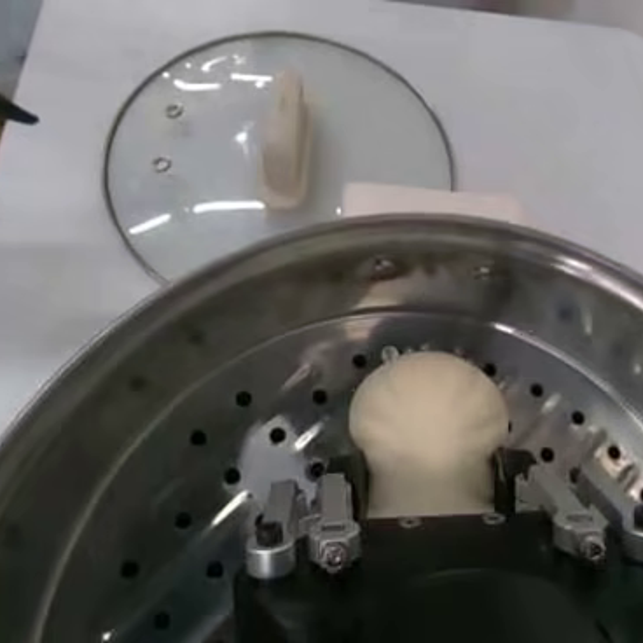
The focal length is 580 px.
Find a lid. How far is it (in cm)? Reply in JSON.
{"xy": [196, 135], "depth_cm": 47.2}
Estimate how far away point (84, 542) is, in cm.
20.6
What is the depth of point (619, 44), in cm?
58.1
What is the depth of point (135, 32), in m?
0.511
